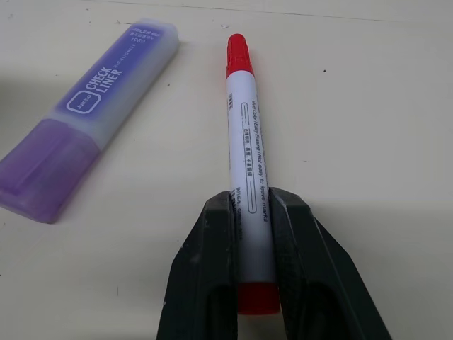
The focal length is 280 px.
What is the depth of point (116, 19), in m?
0.173
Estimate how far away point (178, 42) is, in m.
0.153
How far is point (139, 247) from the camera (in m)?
0.097
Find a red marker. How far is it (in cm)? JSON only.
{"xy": [257, 290], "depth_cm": 7.8}
